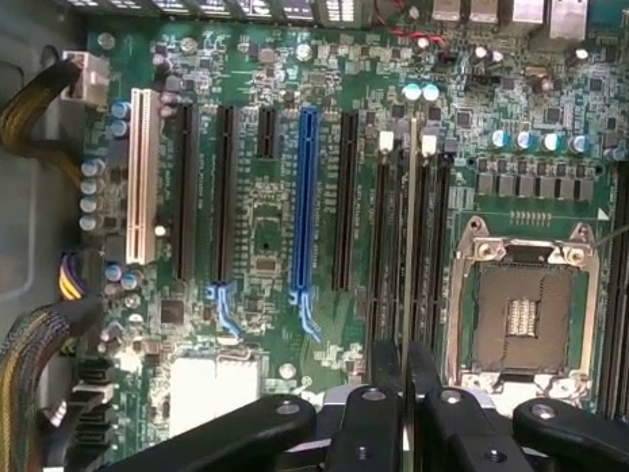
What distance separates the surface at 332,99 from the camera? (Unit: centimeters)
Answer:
Depth: 26.5 cm.
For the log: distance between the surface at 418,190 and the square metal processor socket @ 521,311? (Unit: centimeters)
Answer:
About 8.3 cm apart.
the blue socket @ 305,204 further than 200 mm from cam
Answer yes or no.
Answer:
Yes
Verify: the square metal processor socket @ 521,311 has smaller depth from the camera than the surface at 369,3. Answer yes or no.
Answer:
No
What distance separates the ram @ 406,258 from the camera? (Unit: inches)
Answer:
10.6 in or so.
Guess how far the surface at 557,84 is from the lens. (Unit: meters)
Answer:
Around 0.256 m.
